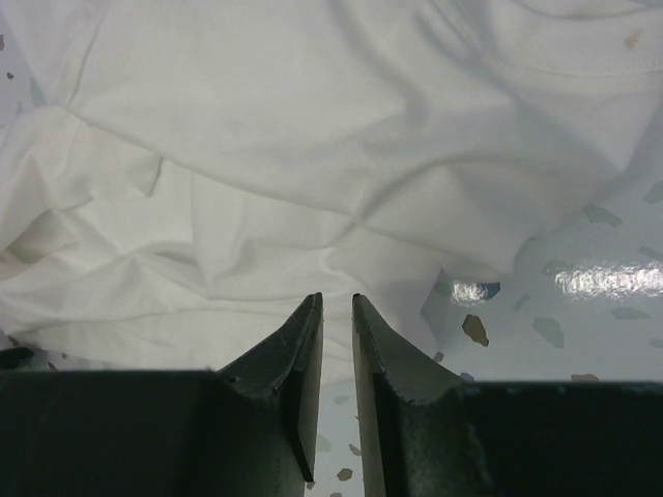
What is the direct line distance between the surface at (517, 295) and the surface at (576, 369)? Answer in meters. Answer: 0.048 metres.
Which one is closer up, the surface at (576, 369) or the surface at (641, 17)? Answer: The surface at (641, 17).
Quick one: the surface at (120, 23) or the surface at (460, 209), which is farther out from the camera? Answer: The surface at (120, 23).
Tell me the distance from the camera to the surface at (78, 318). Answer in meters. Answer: 0.330 metres.
